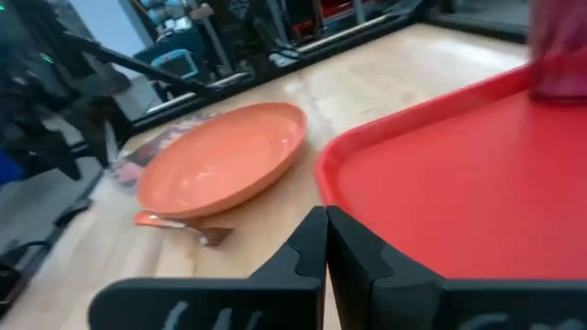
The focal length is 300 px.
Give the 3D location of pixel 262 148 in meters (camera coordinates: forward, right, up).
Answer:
(0.431, -0.046, 0.026)

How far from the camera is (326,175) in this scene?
307 mm

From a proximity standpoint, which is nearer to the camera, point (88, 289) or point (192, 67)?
point (88, 289)

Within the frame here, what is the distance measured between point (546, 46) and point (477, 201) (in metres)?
0.170

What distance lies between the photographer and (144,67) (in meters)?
0.644

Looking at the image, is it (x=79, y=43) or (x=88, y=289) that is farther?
(x=79, y=43)

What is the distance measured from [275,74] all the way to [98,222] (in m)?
0.455

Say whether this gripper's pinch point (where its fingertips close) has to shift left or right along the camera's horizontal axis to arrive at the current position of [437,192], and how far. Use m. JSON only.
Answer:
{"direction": "right", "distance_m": 0.117}

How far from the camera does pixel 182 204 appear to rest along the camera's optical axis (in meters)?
0.374

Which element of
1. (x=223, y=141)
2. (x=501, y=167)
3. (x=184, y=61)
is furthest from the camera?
(x=184, y=61)

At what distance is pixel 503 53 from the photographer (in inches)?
17.02

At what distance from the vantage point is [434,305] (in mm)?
37

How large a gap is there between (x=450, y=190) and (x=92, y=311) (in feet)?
0.916

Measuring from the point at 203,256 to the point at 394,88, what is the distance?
359 millimetres

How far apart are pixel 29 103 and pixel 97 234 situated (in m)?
0.178

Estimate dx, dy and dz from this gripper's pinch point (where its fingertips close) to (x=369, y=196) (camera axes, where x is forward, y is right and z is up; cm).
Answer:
(17.8, 6.2, -1.1)

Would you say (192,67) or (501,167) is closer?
(501,167)

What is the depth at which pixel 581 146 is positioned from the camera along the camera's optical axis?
252 millimetres

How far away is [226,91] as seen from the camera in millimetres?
682

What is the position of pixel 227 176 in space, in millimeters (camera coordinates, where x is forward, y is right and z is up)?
(403, -92, -14)

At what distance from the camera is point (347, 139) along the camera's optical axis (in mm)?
343

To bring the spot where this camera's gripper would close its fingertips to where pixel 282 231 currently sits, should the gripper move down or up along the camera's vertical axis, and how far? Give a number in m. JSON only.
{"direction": "down", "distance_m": 0.045}

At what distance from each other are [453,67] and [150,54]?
2.735m

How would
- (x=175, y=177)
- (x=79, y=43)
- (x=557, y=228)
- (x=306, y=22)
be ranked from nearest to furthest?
(x=557, y=228) < (x=175, y=177) < (x=79, y=43) < (x=306, y=22)

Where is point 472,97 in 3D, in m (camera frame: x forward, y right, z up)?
(0.339, 0.205, 0.079)

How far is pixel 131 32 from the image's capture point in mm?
4401

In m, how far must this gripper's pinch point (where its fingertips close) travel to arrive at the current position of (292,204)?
0.208
